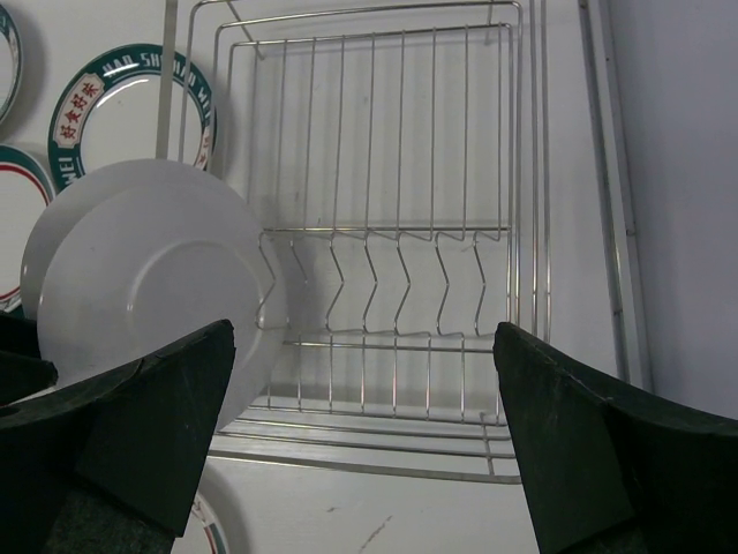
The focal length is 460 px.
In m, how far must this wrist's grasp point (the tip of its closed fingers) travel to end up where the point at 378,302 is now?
0.282

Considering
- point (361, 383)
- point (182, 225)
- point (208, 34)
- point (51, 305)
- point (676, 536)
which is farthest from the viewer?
point (208, 34)

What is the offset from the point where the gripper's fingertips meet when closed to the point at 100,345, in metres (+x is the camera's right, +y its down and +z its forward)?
(-0.170, 0.026, 0.135)

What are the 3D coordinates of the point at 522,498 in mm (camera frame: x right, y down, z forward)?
(130, 200, 403)

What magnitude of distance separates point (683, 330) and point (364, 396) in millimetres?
278

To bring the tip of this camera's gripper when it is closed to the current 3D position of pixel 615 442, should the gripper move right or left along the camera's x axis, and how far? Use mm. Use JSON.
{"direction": "right", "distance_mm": 43}

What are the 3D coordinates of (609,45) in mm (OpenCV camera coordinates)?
(219, -217, 424)

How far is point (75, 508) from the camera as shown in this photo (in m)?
0.073

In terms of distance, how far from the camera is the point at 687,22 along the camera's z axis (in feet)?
1.099

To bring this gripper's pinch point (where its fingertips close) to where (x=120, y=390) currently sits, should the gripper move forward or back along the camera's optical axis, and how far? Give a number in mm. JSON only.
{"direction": "back", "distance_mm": 61}

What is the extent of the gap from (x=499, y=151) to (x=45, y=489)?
41.4 cm

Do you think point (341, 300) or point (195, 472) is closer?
point (195, 472)

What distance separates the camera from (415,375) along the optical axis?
421 millimetres

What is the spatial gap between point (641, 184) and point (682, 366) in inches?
6.51

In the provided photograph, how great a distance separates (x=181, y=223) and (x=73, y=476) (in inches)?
11.10

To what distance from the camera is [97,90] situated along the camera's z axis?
1.623 feet

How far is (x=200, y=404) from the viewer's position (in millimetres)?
122

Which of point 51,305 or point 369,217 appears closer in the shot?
point 51,305

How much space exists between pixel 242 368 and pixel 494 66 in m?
0.355

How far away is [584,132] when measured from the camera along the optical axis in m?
0.410

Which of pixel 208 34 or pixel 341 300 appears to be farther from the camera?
pixel 208 34

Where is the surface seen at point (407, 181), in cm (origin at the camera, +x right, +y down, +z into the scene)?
(2.8, -8.9, 43.5)

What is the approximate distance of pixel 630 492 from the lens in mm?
68

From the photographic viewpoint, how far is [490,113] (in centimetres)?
42.6

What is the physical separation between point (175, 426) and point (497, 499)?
0.376 m

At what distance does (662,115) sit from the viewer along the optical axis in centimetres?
37.6

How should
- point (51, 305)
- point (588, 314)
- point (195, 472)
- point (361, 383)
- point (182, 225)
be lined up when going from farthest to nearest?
point (361, 383) > point (588, 314) > point (182, 225) > point (51, 305) > point (195, 472)
